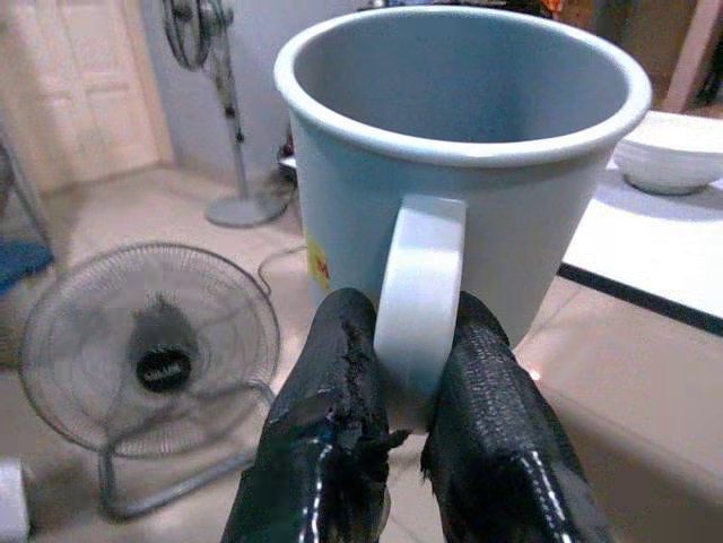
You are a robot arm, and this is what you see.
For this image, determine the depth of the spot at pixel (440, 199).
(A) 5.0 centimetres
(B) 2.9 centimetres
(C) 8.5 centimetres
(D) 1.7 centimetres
(C) 8.5 centimetres

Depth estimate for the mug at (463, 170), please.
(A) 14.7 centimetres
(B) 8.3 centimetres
(B) 8.3 centimetres

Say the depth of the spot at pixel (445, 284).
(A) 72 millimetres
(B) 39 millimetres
(A) 72 millimetres

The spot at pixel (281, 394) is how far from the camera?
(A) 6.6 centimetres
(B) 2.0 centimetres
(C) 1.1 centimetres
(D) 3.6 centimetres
(A) 6.6 centimetres

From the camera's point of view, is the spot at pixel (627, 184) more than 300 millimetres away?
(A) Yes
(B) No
(A) Yes

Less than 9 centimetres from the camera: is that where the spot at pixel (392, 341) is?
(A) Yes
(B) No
(A) Yes

